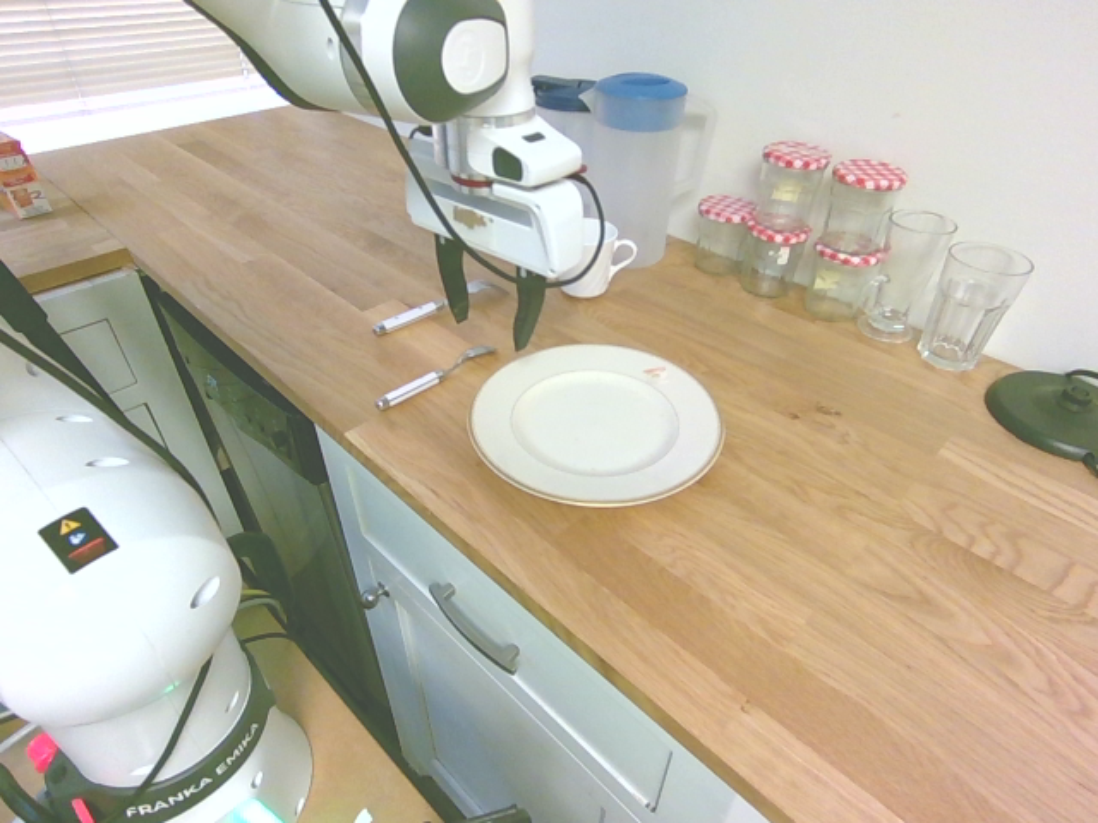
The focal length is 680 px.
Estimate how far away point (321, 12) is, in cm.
44.4
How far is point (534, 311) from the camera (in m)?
0.65
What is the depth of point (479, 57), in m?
0.46
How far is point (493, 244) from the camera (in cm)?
60.9
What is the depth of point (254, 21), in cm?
44.8
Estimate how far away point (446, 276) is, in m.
0.69
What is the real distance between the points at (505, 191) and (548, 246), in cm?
5.6
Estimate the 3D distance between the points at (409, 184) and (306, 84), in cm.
17.3
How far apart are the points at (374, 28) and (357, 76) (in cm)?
3.5
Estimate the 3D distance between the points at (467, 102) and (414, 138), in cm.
19.2
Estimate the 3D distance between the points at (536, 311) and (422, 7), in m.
0.28
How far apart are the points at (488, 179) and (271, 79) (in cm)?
17.6
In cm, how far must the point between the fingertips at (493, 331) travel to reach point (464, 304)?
4.4
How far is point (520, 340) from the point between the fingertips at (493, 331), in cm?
5.2
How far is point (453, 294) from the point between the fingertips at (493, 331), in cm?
5.6
